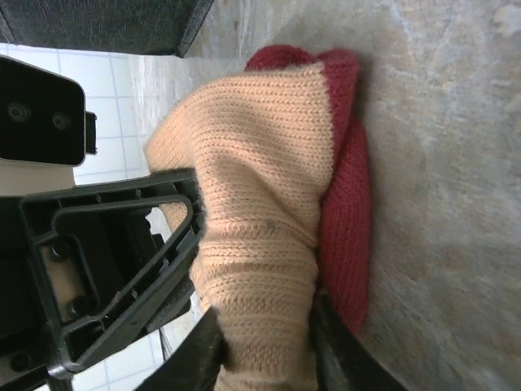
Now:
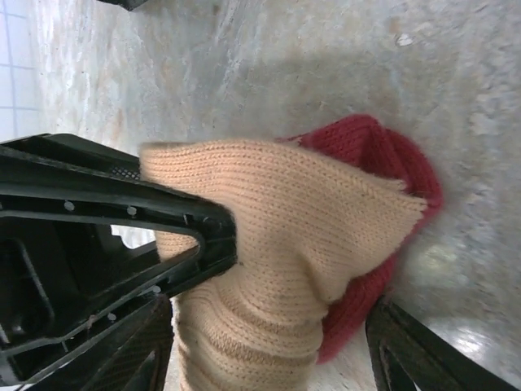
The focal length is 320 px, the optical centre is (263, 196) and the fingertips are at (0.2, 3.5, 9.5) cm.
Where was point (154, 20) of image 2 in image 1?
[198, 58]
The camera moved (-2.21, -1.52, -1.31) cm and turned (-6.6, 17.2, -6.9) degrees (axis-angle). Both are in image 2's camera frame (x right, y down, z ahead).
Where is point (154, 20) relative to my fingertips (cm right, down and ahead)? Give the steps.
In image 1: (198, 58)
Lens distortion: small
Corrected for the turn = (198, 58) rotated by (6.6, -17.2, 6.9) degrees = (104, -22)
Shift in x = 104 - 154 = -50 px
Pixels from centre = 104 - 263 = -159 px
Depth = (focal length · move right - pixels from centre · move ahead) / shift = (320 · (-2.21) - (-159) · (-1.31)) / (-50) = (-707.2 - 208.29) / (-50) = -915.49 / (-50) = 18.3 cm
Right of the camera ≈ -6.3 cm
Down from the camera ≈ -10.2 cm
From the fingertips = (right, down, depth) - fingertips = (-6.3, -10.2, 18.3) - (0.2, 3.5, 9.5) = (-6.5, -13.7, 8.8) cm
Is that point where the fingertips would close? no
